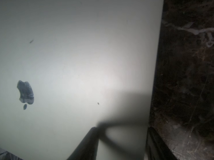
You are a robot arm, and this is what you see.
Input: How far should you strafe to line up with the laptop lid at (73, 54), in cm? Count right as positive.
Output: -4.1
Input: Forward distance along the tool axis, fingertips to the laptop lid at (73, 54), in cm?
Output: 2.0
